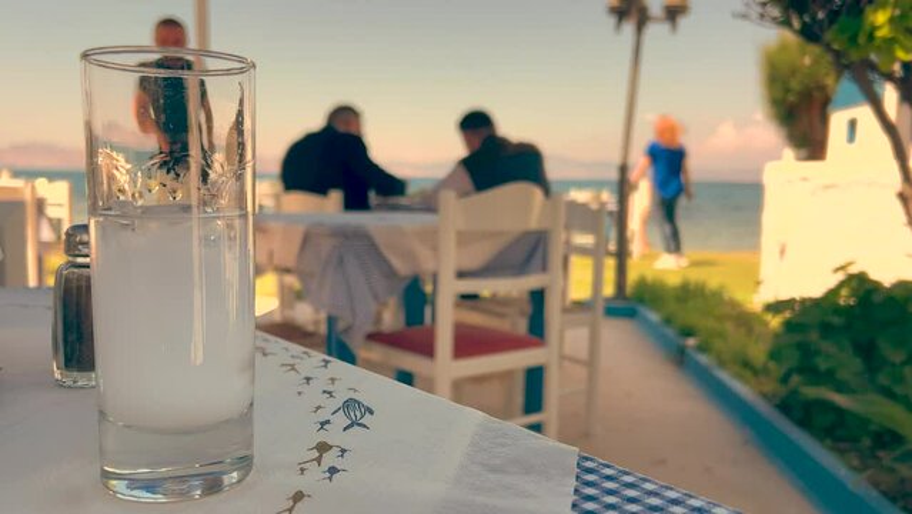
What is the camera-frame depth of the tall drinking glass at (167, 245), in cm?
40.2
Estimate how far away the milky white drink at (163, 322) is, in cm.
39.6
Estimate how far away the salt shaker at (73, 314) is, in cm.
64.1
